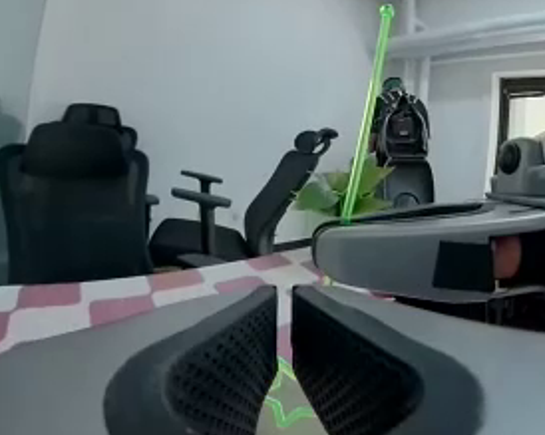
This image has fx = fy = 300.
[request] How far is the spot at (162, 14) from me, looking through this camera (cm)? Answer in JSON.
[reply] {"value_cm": 152.0}
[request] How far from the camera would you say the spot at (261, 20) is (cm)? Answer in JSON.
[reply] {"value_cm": 188.6}
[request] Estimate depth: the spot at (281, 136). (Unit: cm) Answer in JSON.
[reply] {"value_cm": 225.2}
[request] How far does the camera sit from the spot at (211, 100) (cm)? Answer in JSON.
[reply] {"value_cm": 187.2}
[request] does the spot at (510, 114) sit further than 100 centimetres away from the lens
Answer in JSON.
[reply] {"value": true}
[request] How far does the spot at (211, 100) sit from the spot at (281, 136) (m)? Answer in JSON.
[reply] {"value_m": 0.631}
